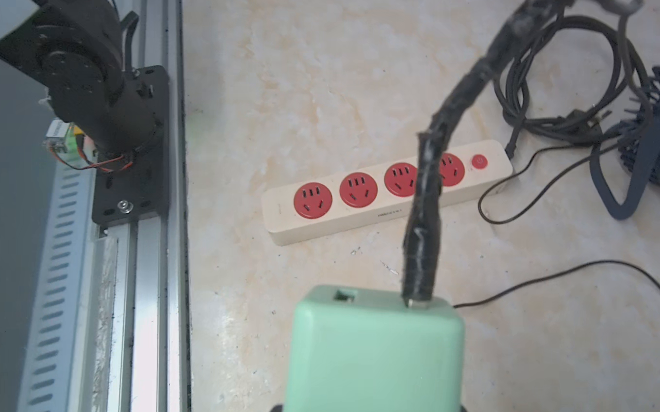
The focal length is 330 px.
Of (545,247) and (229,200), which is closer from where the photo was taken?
(545,247)

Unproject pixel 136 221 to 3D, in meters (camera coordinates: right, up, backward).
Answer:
(-0.193, -0.016, -0.359)

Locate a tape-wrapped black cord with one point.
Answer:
(427, 195)

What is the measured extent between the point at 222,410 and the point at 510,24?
306 mm

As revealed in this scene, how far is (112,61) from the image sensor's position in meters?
0.30

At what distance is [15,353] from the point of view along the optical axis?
31.3cm

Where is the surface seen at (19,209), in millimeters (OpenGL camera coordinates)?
(-318, -4, -382)

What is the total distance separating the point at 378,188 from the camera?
316 mm

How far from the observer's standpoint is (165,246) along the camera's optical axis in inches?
13.73

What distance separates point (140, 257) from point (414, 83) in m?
0.35

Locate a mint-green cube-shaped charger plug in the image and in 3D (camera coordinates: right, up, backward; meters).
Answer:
[371,367], at (0.010, -0.034, -0.072)

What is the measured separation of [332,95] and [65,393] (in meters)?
0.37

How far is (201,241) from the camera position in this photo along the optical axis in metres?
0.34

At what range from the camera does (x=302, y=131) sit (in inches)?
15.36

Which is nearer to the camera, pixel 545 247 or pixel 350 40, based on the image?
pixel 545 247

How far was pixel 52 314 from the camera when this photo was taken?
1.063 ft

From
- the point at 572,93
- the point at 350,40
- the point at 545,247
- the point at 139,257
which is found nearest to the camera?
the point at 545,247

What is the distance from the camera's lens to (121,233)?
13.99 inches

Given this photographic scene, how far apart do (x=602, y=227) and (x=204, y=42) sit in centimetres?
51.9
